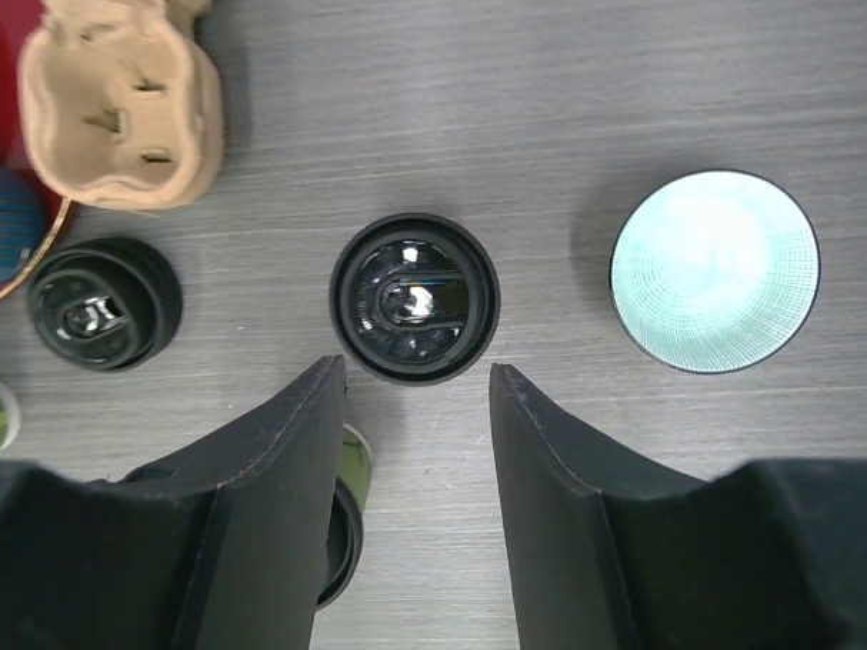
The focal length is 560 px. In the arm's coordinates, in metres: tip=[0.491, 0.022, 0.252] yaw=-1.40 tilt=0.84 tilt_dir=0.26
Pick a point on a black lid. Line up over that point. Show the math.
Black lid: at (414, 285)
Where the gripper would land: (444, 332)
Gap right in the image ≈ -0.015 m
Gap up in the image ≈ 0.023 m
Image right, in the arm's axes = (cos(yaw), sin(yaw)) = (cos(-1.40), sin(-1.40)) = (0.170, -0.985)
Image up, in the arm's axes = (-sin(yaw), cos(yaw)) = (0.985, 0.170)
Move = gap right × image right + gap up × image up = -0.015 × (0.170, -0.985) + 0.023 × (0.985, 0.170) = (0.020, 0.019) m
Target = tip + move = (0.491, 0.022) + (0.020, 0.019) = (0.511, 0.041) m
Distance to move = √(0.020² + 0.019²) = 0.028 m
Lined up before the move (within 0.02 m)? 0.028 ≥ 0.02, so no
